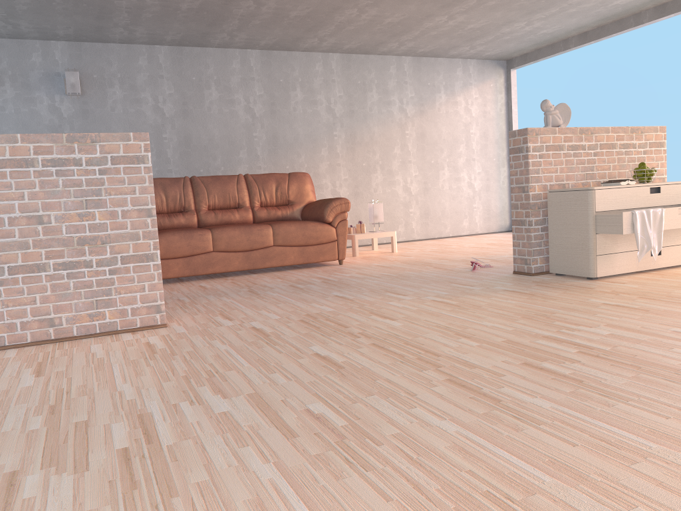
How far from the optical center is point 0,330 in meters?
2.92

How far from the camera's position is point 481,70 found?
834 centimetres

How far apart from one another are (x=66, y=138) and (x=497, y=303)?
8.07 ft

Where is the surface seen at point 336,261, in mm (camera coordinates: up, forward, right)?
(-59, 6137, -38)

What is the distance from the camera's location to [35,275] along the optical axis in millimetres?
2967

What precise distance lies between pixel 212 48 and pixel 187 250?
2903 millimetres

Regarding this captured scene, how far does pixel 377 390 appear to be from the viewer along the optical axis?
1955 mm

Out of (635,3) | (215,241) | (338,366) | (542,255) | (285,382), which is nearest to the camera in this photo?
(285,382)

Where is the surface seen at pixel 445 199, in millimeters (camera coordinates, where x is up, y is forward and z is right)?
(775, 8233, 1462)

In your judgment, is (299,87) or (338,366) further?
(299,87)

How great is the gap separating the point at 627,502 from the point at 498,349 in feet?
3.90

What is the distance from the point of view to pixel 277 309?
11.7ft

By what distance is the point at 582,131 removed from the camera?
14.3 ft

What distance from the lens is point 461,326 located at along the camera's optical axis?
9.24 feet

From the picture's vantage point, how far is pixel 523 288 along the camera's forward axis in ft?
12.3

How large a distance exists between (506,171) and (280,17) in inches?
167

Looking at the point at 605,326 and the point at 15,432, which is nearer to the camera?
the point at 15,432

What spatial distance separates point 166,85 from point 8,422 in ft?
17.8

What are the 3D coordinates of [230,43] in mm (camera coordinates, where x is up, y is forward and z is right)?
(2403, 6692, -1249)

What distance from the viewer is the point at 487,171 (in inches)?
334

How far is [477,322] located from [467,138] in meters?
5.90

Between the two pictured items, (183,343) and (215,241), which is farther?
(215,241)

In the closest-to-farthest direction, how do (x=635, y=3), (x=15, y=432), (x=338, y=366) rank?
(x=15, y=432), (x=338, y=366), (x=635, y=3)
